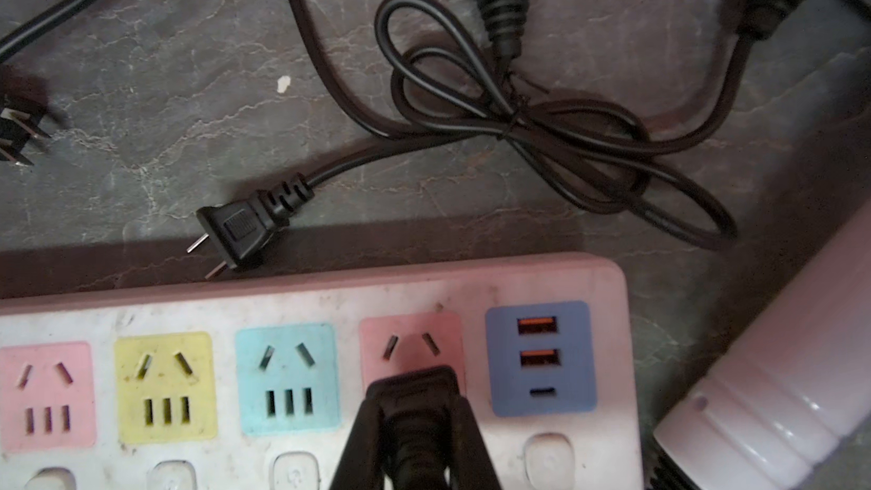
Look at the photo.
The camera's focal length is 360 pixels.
Ignore everything else; how wide is the blue USB block?

3.4 cm

For the black plug and the power strip, which is farther from the camera?

the power strip

What distance is there between the blue USB block at (537, 357) and the black plug at (413, 431)?

5.6 cm

